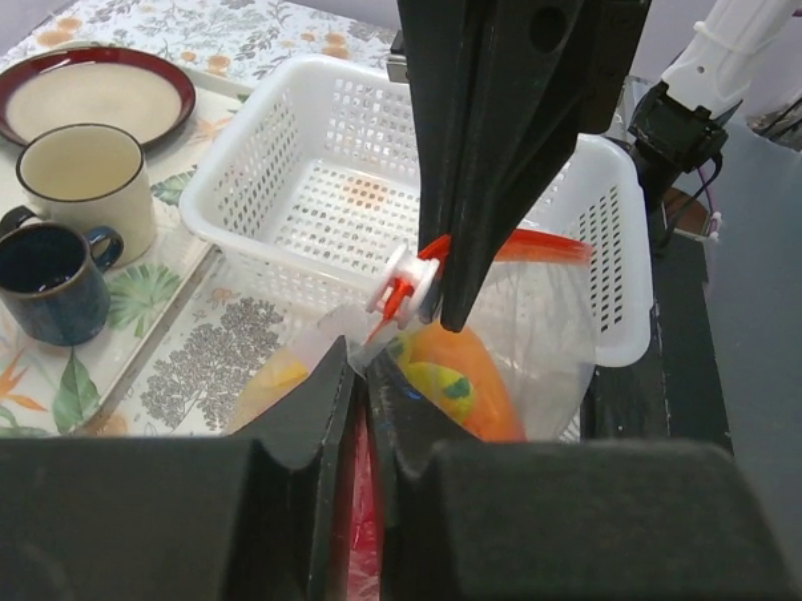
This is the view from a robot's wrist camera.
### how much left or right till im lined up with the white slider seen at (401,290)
right: 1.1 centimetres

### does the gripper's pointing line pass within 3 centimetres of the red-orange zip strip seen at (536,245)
no

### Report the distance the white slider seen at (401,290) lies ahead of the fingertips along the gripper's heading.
approximately 0.6 centimetres

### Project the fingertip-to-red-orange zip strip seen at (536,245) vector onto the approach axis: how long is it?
approximately 5.6 centimetres

